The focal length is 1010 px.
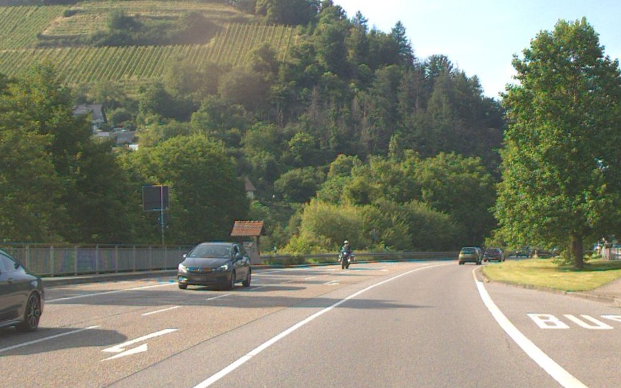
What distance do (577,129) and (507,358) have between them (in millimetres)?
49807

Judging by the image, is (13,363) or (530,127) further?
(530,127)

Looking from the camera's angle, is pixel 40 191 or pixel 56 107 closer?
pixel 40 191

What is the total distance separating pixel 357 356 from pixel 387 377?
2.30m

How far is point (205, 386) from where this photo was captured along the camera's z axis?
36.2 ft

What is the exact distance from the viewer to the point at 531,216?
197 ft

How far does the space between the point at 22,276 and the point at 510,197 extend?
50.3 meters

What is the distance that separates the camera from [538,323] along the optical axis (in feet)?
66.8

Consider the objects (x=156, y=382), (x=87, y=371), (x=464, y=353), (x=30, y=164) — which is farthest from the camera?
(x=30, y=164)

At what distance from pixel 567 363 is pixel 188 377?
16.8 ft

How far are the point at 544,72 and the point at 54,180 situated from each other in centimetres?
2964

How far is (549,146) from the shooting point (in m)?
61.2

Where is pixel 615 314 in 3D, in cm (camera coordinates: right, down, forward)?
(719, 271, 2341)

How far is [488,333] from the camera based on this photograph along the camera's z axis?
1792 centimetres

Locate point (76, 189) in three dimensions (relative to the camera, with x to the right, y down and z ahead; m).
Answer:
(-12.30, -0.17, 54.68)

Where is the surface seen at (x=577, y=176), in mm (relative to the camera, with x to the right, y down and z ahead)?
(16218, -1004, 60710)

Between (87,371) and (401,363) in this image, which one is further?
(401,363)

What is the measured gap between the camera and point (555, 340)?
16.4m

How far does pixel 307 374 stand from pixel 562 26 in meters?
56.1

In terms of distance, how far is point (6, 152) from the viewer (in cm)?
4312

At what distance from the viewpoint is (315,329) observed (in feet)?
60.8

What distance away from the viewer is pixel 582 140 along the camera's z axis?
62510mm

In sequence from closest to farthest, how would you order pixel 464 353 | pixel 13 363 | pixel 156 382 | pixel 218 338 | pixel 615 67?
1. pixel 156 382
2. pixel 13 363
3. pixel 464 353
4. pixel 218 338
5. pixel 615 67
